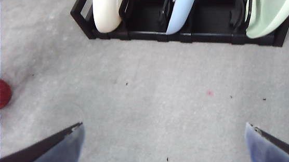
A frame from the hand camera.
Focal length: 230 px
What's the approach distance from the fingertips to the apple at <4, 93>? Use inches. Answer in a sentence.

The gripper's remaining advance to be level with the apple at <4, 93> is 11.8 inches.

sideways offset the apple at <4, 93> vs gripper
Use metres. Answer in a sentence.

The off-center distance of the apple at <4, 93> from the gripper centerline is 0.318 metres to the left.

